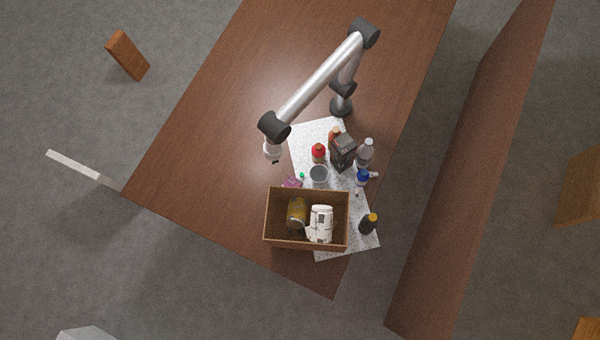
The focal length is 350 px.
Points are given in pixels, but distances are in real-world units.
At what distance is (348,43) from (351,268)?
134.8cm

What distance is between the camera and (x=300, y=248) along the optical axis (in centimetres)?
141.4

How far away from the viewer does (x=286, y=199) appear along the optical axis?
1.458 metres

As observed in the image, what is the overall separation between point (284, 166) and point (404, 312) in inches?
34.41

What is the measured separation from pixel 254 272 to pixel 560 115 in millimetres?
2230

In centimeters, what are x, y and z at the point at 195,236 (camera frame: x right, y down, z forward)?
(-65.8, 41.7, 219.1)

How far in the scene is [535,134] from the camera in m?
2.269

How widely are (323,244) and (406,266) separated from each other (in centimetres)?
98.0

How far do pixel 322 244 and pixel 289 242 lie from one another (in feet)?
0.395

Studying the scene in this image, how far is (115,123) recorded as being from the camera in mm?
2489

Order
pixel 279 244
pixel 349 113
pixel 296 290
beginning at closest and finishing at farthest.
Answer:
pixel 279 244, pixel 349 113, pixel 296 290

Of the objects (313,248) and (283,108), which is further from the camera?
(313,248)

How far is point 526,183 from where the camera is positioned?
2170 mm

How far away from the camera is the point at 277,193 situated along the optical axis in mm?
1370

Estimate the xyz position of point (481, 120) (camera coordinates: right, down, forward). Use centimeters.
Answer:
(88.4, -23.9, 169.2)

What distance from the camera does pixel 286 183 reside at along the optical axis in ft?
4.895

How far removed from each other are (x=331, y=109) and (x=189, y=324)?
1481 millimetres

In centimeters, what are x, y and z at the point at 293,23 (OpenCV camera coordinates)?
(-3.5, -75.5, 179.5)

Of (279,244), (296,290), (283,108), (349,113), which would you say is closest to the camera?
(283,108)

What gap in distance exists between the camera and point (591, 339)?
1.866 m

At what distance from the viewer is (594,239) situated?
203.9cm

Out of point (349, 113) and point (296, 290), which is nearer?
point (349, 113)

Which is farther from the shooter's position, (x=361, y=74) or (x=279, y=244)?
(x=361, y=74)
